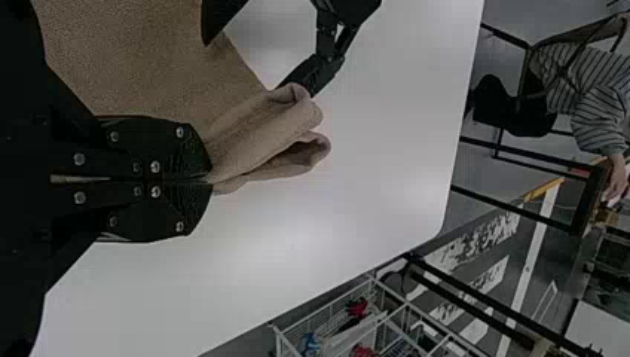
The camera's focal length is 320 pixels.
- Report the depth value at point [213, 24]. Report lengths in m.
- 0.275 m
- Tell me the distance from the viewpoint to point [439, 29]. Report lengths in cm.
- 60.7 cm
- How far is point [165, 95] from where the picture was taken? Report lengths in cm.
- 32.1 cm
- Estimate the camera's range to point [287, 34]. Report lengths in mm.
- 415 mm
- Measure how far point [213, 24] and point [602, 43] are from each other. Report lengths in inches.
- 208.0 in
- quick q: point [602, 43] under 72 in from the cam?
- No
